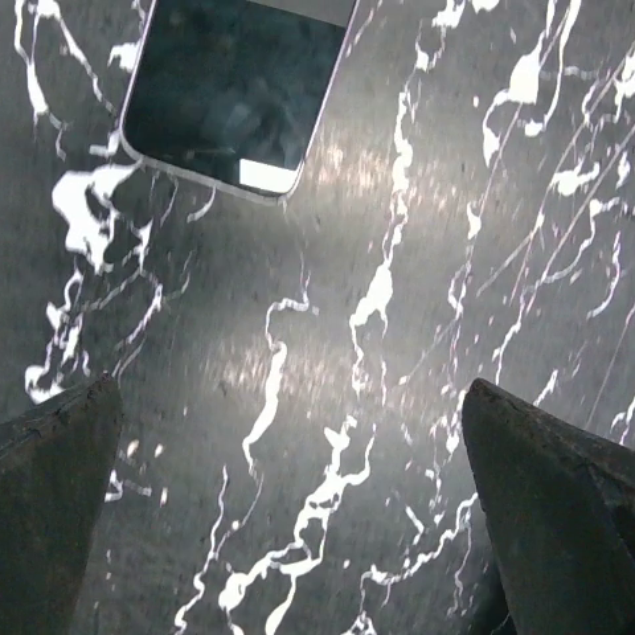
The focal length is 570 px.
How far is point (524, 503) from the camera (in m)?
0.11
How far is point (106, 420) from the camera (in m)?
0.14
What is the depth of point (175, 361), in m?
0.25
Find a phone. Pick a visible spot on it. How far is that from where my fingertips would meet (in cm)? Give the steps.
Where the fingertips would meet: at (290, 391), depth ≈ 14.9 cm
Phone: at (237, 56), depth ≈ 21.6 cm
Ahead = object depth - fingertip depth = 21.6 - 14.9 = 6.7 cm
Right of the fingertips ≈ -2.1 cm
Down from the fingertips ≈ -11.9 cm
Straight-line distance = √(ahead² + right² + down²) = √(6.7² + (-2.1)² + (-11.9)²) = 13.8 cm
